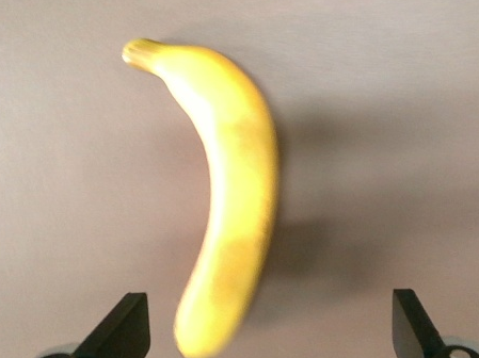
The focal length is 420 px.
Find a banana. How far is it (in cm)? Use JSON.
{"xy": [225, 107], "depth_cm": 21.2}
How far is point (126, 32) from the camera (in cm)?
24.2
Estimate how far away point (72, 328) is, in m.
0.277
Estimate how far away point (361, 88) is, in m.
0.236
